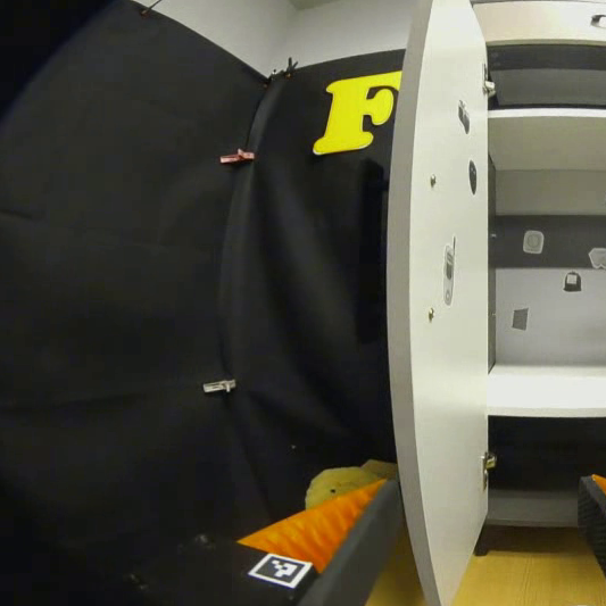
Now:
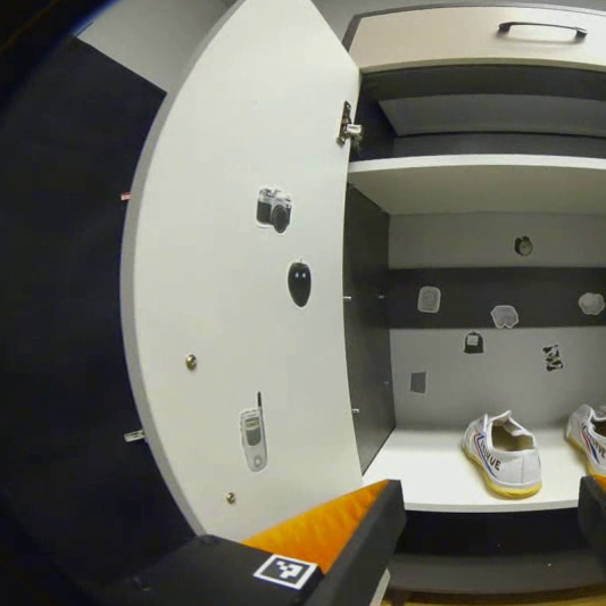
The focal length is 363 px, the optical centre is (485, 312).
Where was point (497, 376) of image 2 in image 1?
[593, 314]
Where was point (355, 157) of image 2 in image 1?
[490, 107]
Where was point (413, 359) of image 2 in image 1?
[517, 297]
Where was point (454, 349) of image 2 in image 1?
[555, 287]
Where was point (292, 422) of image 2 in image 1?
[461, 287]
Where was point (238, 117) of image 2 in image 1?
[444, 44]
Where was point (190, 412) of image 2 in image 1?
[419, 222]
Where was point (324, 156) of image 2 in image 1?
[475, 102]
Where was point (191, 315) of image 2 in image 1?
[428, 155]
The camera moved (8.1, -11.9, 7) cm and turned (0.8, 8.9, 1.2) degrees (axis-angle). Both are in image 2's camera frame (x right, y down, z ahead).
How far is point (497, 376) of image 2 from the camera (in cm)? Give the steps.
Match in image 1: (593, 314)
Lens distortion: too large to triangulate
Estimated depth ~ 65.3 cm
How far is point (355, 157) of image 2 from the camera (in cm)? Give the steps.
Match in image 1: (490, 107)
Lens distortion: too large to triangulate
Estimated depth ~ 39.5 cm
